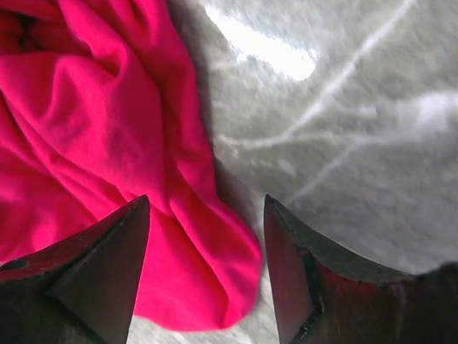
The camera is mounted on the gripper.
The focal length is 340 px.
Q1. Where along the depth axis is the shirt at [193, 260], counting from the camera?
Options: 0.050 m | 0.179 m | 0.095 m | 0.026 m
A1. 0.179 m

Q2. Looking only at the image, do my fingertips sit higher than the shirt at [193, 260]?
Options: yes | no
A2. yes

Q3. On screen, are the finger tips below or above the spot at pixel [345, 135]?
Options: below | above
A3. below

